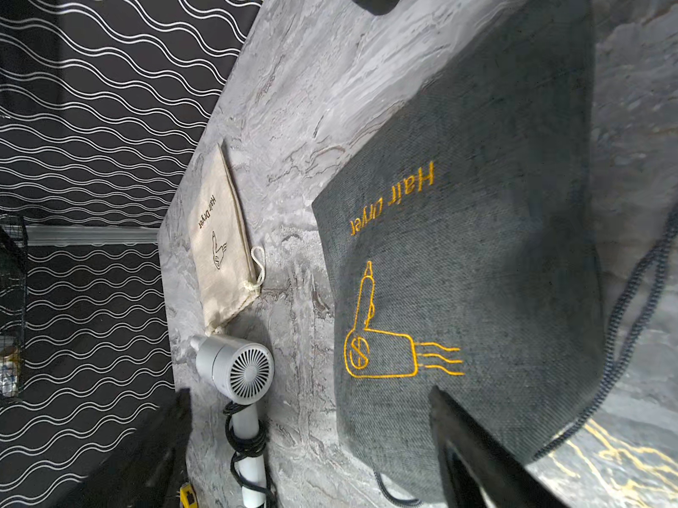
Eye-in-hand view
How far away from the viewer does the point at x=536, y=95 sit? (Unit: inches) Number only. 4.7
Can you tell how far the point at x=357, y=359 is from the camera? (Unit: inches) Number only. 6.8
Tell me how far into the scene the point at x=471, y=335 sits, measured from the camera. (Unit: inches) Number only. 5.3
